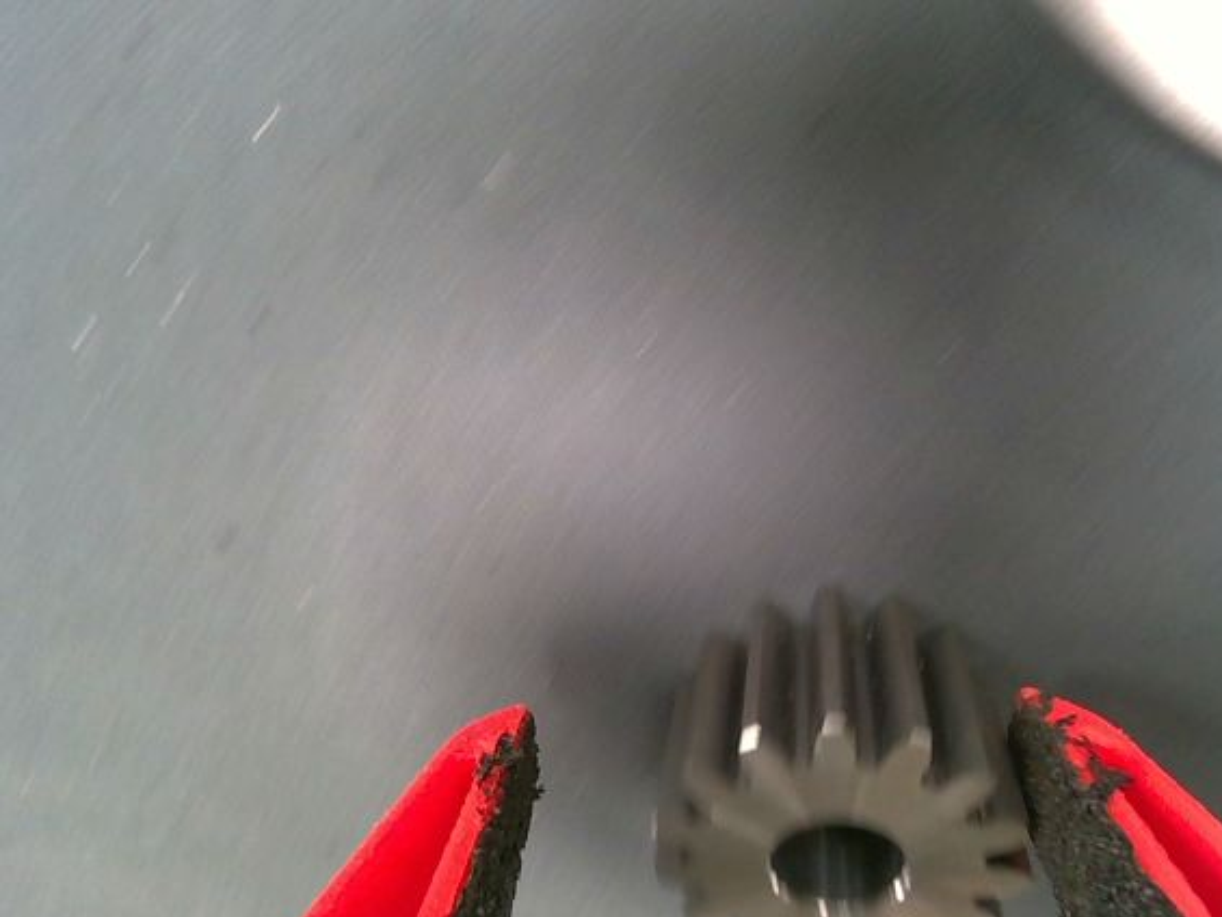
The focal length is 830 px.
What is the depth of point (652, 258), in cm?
8.3
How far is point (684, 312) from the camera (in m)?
0.085
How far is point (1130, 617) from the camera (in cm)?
9.7
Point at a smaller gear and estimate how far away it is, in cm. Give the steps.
Location: (833, 831)
Opposite edges: (670, 762), (1021, 807)
Size in pixels = sqrt((1021 - 670)**2 + (807 - 762)**2) = 354 px
Actual size ~ 3.7 cm
Distance from the camera = focal length * actual size / size in pixels = 830 * 3.7 / 354 = 8.7 cm
